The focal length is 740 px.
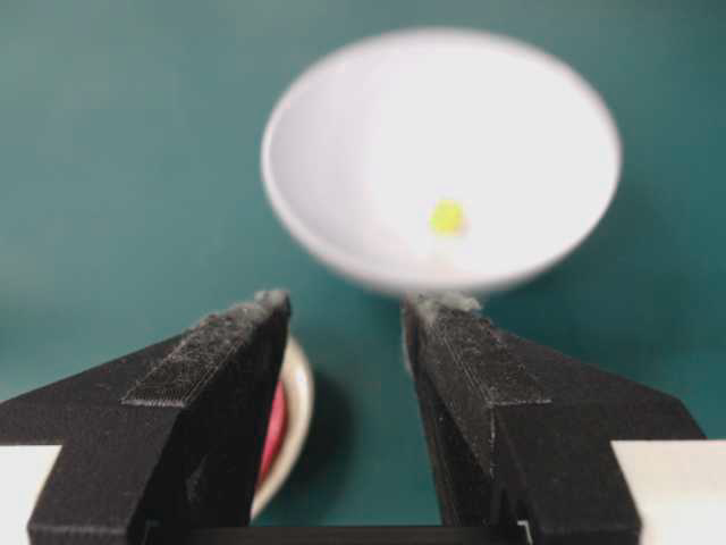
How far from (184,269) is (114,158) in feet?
0.331

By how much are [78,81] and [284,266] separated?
8.44 inches

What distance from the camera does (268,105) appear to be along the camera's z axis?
45.5 centimetres

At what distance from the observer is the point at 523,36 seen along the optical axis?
1.577ft

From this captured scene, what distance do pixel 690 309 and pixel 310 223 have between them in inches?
7.29

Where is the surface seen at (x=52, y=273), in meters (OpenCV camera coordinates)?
(-0.159, -0.005, 0.384)

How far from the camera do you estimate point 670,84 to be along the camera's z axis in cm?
44.6

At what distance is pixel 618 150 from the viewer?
415 mm

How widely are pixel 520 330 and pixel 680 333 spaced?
7.4 cm

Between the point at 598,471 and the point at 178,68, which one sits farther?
the point at 178,68

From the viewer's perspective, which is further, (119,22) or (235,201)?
(119,22)

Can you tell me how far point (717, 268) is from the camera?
14.37 inches

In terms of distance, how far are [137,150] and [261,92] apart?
0.279ft

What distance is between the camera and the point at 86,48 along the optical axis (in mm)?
501

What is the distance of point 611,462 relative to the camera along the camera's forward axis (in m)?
0.079

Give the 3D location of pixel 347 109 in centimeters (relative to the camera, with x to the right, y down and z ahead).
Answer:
(-0.5, -8.8, 37.6)

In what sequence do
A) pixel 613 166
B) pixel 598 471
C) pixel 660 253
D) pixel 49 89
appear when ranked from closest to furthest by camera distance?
pixel 598 471, pixel 613 166, pixel 660 253, pixel 49 89

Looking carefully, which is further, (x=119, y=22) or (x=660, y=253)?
(x=119, y=22)

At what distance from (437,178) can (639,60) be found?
178mm

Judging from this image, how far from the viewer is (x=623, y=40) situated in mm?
474

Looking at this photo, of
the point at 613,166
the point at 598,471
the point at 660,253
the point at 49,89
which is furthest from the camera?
the point at 49,89

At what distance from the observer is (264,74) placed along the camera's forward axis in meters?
0.473

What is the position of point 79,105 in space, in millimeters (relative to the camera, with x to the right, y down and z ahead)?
(-176, -112, 465)
